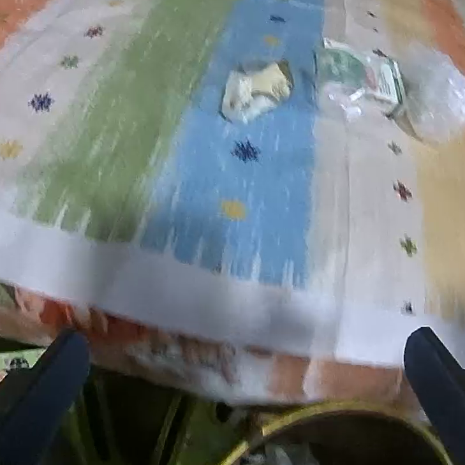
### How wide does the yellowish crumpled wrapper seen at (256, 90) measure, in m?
0.042 meters

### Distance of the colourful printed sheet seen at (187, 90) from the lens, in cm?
34.4 centimeters

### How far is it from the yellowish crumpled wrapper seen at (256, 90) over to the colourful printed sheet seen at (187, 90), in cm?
6.9 centimeters

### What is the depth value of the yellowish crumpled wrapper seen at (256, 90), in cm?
31.9 centimeters

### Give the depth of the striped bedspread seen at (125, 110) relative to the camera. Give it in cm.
31.8 centimeters

